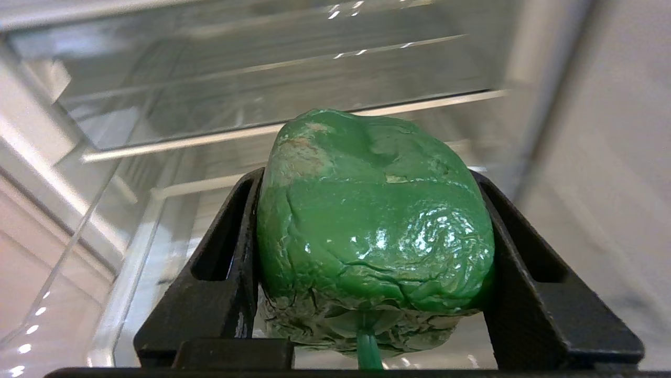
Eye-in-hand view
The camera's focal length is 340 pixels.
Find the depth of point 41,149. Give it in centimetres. 35.7 centimetres
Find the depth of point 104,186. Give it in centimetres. 40.6 centimetres
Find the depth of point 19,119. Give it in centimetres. 33.3 centimetres
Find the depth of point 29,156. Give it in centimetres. 35.3 centimetres
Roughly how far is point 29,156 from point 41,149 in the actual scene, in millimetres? 13 millimetres
